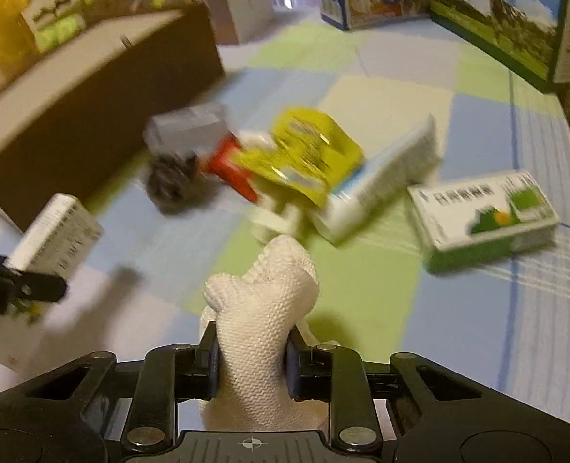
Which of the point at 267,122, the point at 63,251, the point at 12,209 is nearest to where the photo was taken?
the point at 63,251

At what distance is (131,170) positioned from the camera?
0.368 metres

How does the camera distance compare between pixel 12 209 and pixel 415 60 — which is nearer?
pixel 12 209

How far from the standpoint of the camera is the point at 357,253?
26.0 cm

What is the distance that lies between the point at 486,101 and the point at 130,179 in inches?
16.25

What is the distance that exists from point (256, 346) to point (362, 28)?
569 mm

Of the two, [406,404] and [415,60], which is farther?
[415,60]

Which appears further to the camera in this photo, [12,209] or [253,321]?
[12,209]

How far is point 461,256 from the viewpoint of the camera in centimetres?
22.8

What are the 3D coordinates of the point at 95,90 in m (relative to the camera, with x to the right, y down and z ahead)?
(-0.185, -0.143, 0.303)

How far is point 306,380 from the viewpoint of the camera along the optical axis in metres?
0.091

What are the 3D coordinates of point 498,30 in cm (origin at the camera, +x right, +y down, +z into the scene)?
(30.6, -28.2, 38.5)

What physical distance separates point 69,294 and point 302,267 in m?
0.236

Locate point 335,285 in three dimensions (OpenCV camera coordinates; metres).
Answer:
(0.035, 0.037, 0.246)

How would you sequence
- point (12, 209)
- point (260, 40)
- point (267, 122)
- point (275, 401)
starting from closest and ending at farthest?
point (275, 401), point (12, 209), point (267, 122), point (260, 40)

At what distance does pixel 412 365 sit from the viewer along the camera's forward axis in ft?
0.276

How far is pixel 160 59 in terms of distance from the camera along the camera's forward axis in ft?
1.185

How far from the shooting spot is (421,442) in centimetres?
5.3

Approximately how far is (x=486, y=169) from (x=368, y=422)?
304 millimetres

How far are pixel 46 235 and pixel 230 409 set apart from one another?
0.172 m

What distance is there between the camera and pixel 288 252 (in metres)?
0.141

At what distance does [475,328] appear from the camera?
0.684ft
